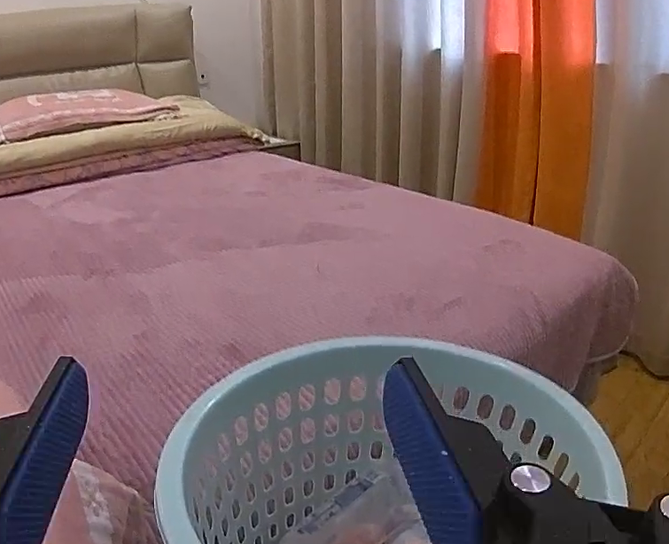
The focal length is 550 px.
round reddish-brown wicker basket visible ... false
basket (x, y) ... (388,537)
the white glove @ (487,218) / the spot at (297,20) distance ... not found
